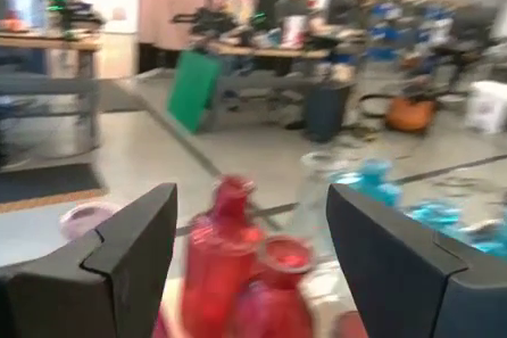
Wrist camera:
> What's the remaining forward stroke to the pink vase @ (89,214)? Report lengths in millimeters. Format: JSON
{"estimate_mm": 103}
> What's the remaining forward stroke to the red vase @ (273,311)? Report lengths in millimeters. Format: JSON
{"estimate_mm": 75}
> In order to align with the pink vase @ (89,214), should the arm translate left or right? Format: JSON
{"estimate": "left"}
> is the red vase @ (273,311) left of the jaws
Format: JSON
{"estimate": false}
